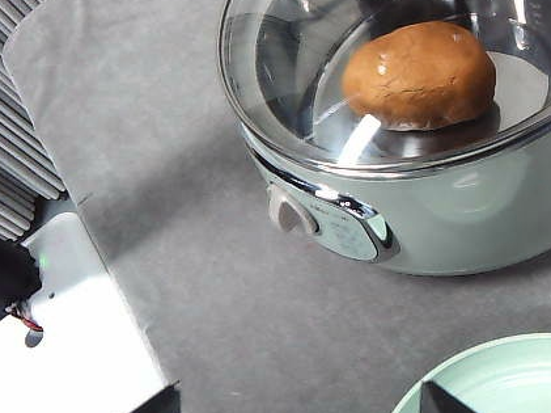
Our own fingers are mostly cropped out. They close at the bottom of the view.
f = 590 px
Looking down the gripper's axis, how far ahead of the tips is the potato at (418, 74)?
(A) 0.087m
(B) 0.253m
(C) 0.051m
(D) 0.148m
(B) 0.253m
Looking down the gripper's axis, how far ahead of the tips is the lid at (550, 3)?
(A) 0.298m
(B) 0.151m
(A) 0.298m
how far to strafe and how far to raise or lower to aim at the potato at (418, 74)
(A) left by 0.069m / up by 0.049m
(B) right by 0.069m / up by 0.049m
(C) right by 0.069m / down by 0.049m
(D) left by 0.069m / down by 0.049m
(B) right by 0.069m / up by 0.049m
How far do the fingertips need to slide left or right to match up with the lid at (550, 3)?
(A) right by 0.157m
(B) left by 0.157m
(A) right by 0.157m
